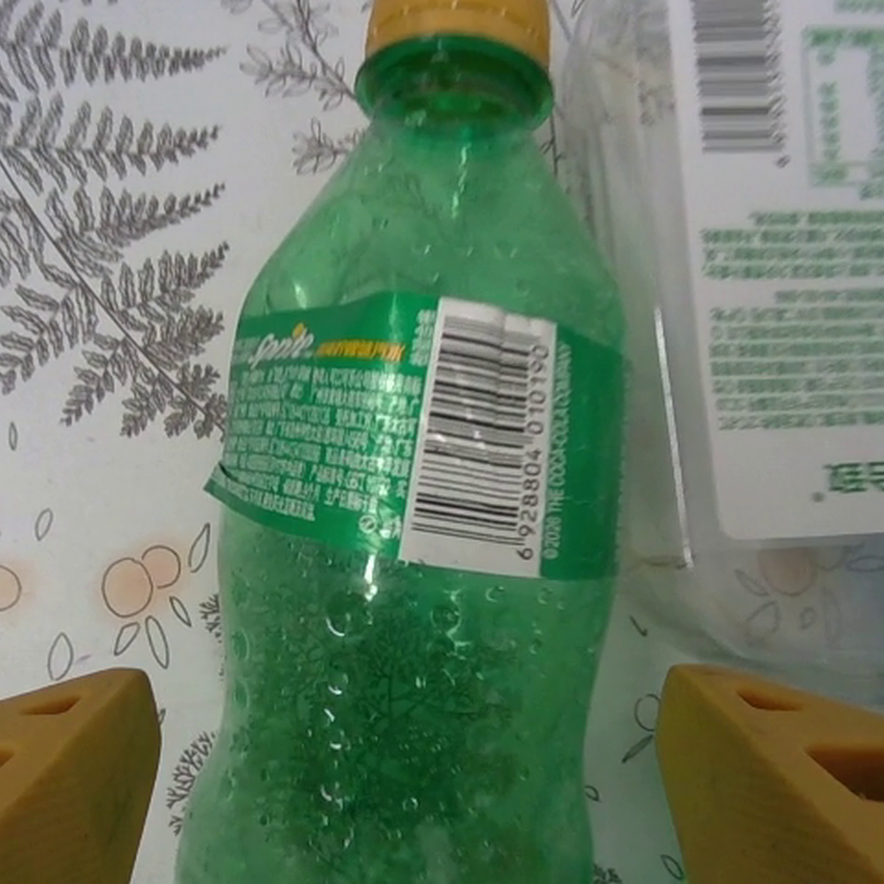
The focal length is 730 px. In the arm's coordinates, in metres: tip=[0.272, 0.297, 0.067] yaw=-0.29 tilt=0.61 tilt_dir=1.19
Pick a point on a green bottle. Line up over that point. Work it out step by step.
Green bottle: at (420, 553)
Spot straight below the gripper: (408, 704)
Gap right in the picture: about 0.000 m
Gap up in the picture: about 0.020 m
Picture right, in the arm's axes = (cos(yaw), sin(yaw)) = (cos(-0.29), sin(-0.29)) = (0.958, -0.286)
Picture up, in the arm's axes = (-sin(yaw), cos(yaw)) = (0.286, 0.958)
Move = gap right * picture right + gap up * picture up = 0.000 * (0.958, -0.286) + 0.020 * (0.286, 0.958) = (0.006, 0.019) m
Goal = tip + move = (0.272, 0.297) + (0.006, 0.019) = (0.278, 0.316) m
Distance to move = sqrt(0.006^2 + 0.019^2) = 0.01992 m
Lined up to begin with (within 0.02 m)? 0.01992 < 0.02, so yes
